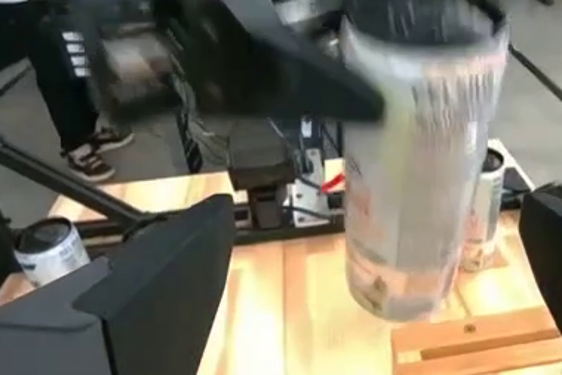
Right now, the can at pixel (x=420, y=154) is 65 millimeters from the gripper tips.
